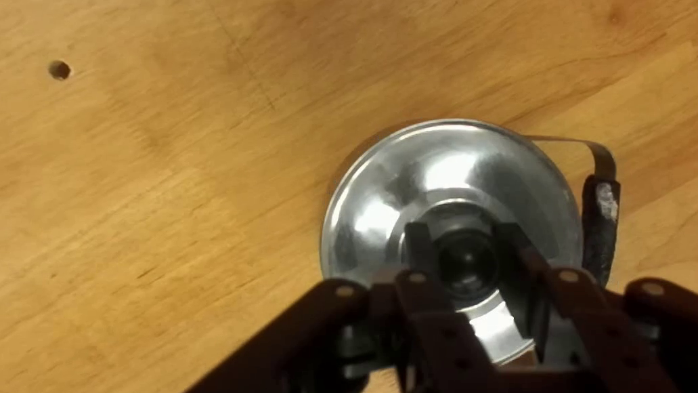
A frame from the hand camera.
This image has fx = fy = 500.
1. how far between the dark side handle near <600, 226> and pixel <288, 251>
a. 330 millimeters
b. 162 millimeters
b
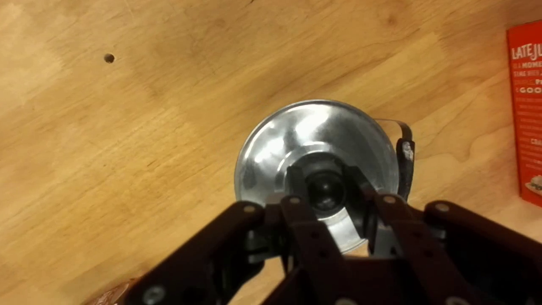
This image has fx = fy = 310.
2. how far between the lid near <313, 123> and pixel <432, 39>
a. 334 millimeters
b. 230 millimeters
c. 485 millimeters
b
